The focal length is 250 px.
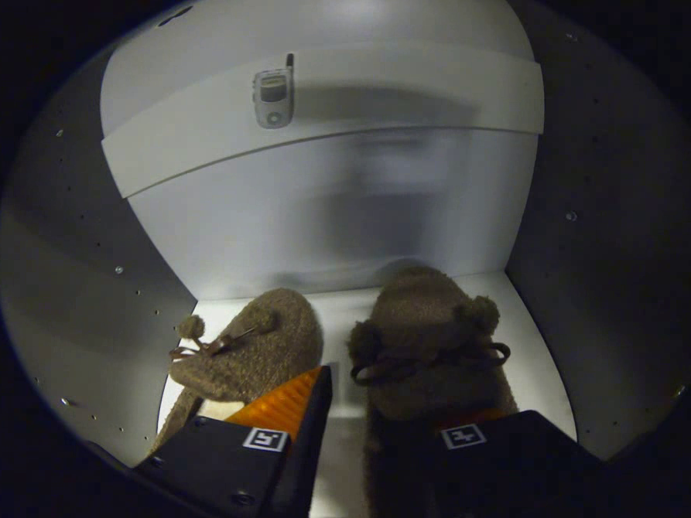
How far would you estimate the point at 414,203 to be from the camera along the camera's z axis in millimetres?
171

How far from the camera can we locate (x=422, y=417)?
7.2cm

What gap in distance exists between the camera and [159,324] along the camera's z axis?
0.20 meters

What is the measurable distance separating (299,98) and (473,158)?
0.12 m

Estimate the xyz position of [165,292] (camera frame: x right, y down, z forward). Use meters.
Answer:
(-0.192, 0.039, 0.217)

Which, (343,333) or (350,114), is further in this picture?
(343,333)

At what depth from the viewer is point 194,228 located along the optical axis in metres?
0.19

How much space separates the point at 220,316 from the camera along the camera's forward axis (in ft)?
0.80

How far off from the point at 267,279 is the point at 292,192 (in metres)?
0.11

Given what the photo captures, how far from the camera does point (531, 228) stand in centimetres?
16.1

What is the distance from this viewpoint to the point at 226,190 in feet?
0.54

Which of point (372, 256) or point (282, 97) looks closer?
point (282, 97)

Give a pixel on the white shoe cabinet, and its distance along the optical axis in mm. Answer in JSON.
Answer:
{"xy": [344, 208], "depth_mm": 177}

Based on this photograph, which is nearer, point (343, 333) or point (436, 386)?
point (436, 386)

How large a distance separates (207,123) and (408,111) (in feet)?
0.42

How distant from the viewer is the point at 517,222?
0.575 ft

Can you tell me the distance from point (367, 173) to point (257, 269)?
13.9cm

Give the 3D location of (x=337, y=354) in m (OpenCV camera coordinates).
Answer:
(-0.007, 0.088, 0.190)
